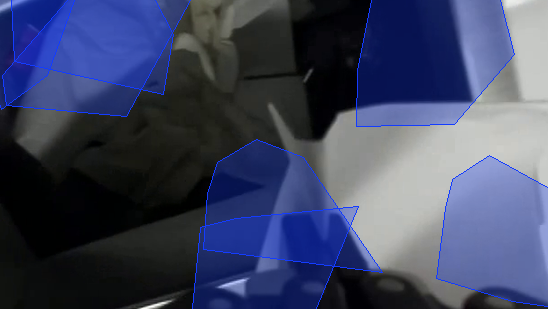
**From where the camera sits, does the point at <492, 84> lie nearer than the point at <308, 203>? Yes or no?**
no

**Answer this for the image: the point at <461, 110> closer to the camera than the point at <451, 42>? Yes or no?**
yes

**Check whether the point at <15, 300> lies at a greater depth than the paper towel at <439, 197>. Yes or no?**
yes

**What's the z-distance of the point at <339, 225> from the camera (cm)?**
16.1

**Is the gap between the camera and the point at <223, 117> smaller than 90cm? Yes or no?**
yes

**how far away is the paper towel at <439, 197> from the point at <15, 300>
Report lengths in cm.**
27.5

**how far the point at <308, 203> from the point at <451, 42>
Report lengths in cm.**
13.5

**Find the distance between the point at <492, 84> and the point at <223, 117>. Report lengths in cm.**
25.7

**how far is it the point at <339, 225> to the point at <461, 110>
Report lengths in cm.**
4.0

